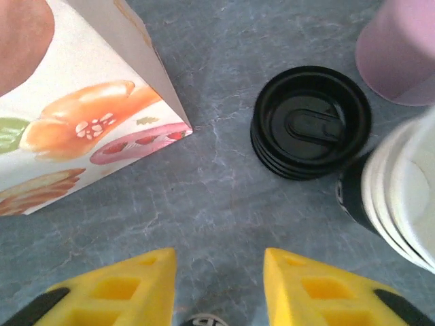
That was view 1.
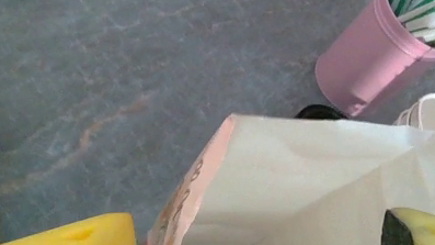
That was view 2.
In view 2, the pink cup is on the right.
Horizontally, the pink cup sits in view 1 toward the right.
